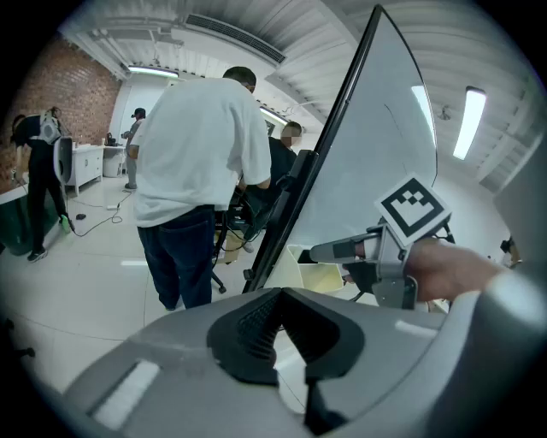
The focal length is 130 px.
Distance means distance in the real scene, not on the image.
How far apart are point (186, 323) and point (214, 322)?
14 mm

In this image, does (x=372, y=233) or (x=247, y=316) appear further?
(x=372, y=233)

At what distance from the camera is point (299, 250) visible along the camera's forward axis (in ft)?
0.918

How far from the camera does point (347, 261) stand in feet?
0.484

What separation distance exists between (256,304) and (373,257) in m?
0.129

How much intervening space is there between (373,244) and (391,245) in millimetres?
28

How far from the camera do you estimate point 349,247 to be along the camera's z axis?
0.146 meters

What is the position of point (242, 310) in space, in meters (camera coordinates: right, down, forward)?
(-0.019, 0.052, 0.064)

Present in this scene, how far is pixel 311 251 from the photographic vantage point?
20.4cm

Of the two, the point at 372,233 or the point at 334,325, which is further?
the point at 372,233

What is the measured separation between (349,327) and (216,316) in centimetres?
6.6

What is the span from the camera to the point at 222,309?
0.207ft

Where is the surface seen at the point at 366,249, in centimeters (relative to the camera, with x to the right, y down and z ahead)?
(10.4, 3.4, 12.8)

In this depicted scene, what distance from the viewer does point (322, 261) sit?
18.2cm

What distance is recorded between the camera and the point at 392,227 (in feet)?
0.294

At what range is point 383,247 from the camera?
99 mm

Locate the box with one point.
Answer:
(316, 276)
